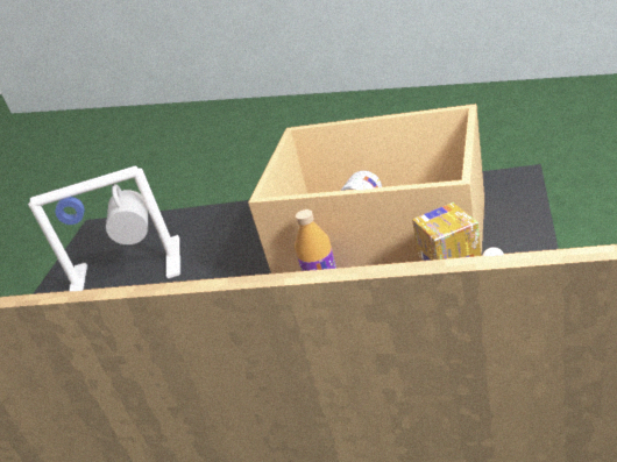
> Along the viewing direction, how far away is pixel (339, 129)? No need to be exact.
1.5 metres
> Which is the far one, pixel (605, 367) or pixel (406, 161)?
pixel (406, 161)
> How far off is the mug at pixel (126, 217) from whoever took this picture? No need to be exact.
1.5 metres
